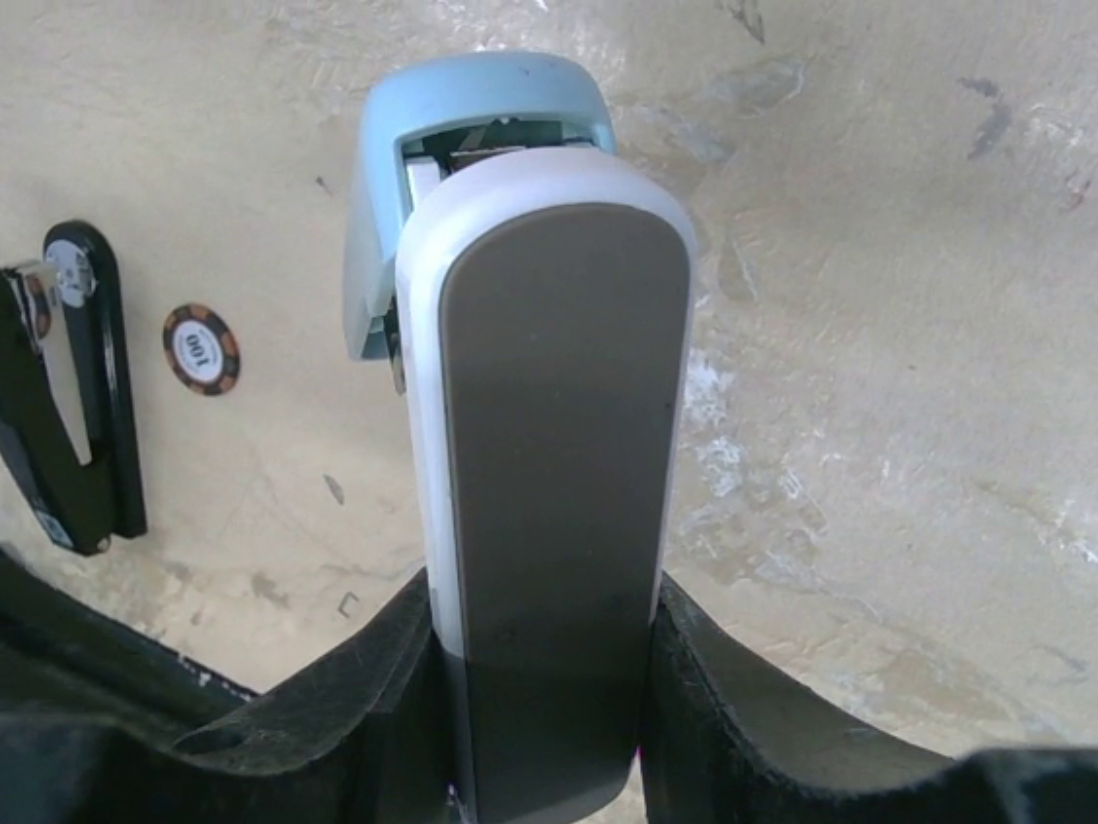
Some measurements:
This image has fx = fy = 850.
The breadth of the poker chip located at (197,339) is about 1.6 in.
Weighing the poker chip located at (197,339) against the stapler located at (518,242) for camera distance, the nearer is the stapler.
